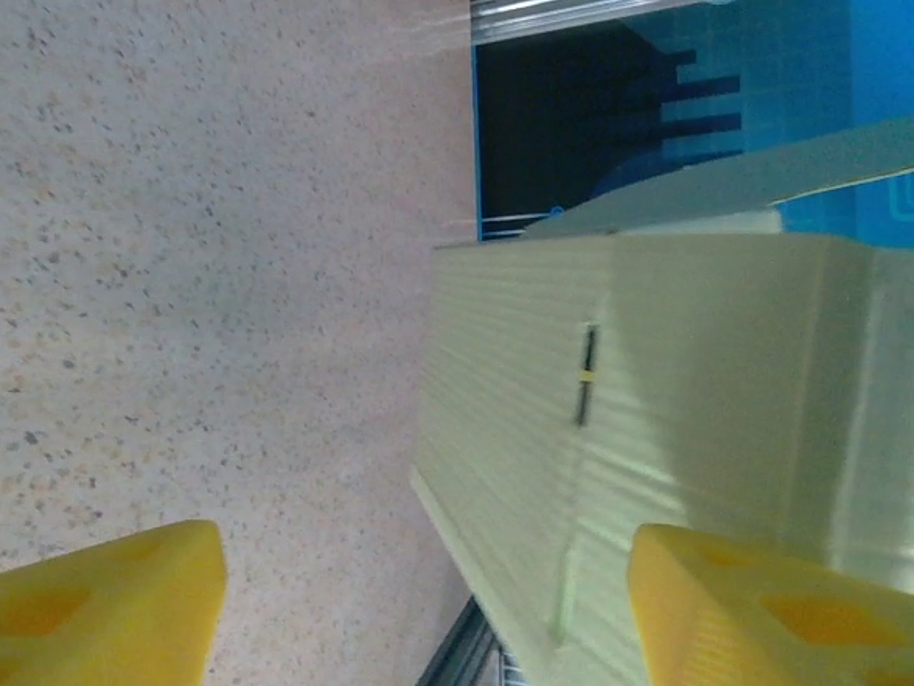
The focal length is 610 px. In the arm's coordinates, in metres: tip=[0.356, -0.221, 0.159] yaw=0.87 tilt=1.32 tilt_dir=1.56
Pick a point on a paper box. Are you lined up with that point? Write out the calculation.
Paper box: pixel (697, 409)
Where the gripper would land, going straight down: left of the image
Offset right in the image ≈ 0.012 m
Offset up in the image ≈ 0.021 m
Image right, in the arm's axes = (cos(yaw), sin(yaw)) = (cos(0.87), sin(0.87)) = (0.645, 0.764)
Image up, in the arm's axes = (-sin(yaw), cos(yaw)) = (-0.764, 0.645)
Move = offset right × image right + offset up × image up = 0.012 × (0.645, 0.764) + 0.021 × (-0.764, 0.645) = (-0.008, 0.023) m
Goal = tip + move = (0.356, -0.221) + (-0.008, 0.023) = (0.348, -0.198) m
Distance to move = √((-0.008)² + 0.023²) = 0.024 m
Lined up (within 0.02 m)? 0.024 ≥ 0.02, so no
